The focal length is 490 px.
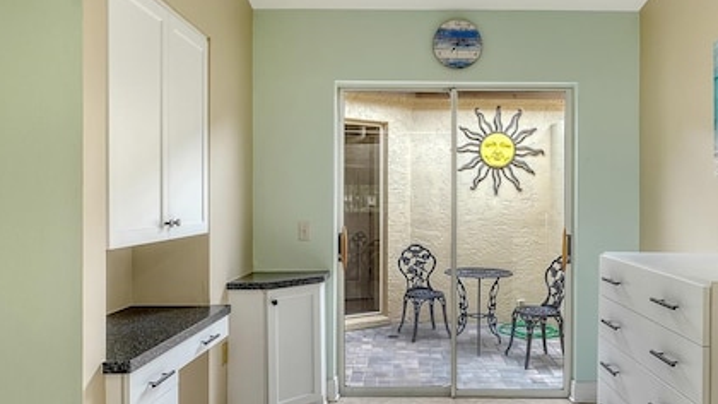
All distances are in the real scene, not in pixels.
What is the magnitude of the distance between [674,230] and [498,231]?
3.70 feet

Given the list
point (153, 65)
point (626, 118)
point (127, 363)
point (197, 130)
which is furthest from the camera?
point (626, 118)

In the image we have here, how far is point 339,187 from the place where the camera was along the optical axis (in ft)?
11.5

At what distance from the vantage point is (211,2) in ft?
8.95

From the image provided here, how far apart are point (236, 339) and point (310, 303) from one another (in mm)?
473

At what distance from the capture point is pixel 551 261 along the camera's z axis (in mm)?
3363

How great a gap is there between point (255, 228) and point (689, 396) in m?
2.69

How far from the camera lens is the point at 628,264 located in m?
1.92

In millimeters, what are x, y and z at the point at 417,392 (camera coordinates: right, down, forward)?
(427, 1345, 3391)

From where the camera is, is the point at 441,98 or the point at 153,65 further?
the point at 441,98

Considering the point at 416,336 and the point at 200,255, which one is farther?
the point at 416,336

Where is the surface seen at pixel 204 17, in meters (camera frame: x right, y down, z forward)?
(-0.79, -0.95, 2.64)

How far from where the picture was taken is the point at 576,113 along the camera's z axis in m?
3.21

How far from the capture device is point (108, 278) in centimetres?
248

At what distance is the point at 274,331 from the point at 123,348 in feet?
3.83

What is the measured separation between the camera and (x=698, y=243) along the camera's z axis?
7.70ft

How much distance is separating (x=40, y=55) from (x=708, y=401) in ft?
7.67

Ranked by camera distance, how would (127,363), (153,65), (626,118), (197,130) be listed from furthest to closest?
(626,118) > (197,130) > (153,65) > (127,363)

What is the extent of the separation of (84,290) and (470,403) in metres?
2.54

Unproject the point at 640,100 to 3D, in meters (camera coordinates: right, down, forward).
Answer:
(1.93, -0.70, 3.13)

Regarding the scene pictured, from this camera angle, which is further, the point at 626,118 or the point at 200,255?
the point at 626,118

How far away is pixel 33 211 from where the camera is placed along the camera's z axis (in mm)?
1654

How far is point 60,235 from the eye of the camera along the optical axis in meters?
1.64
